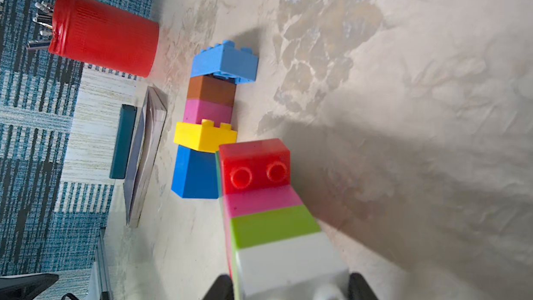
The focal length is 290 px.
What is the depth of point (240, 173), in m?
0.137
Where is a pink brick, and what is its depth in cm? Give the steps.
Pixel: (200, 109)
Opposite edges: (184, 110), (231, 116)
Apparent span = √((231 - 184)² + (116 - 110)²) = 47 px
Real span ≈ 4.0 cm
Distance = focal length × real span / apparent span = 290 × 4.0 / 47 = 24.7 cm
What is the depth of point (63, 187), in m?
0.683
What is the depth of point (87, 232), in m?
0.730
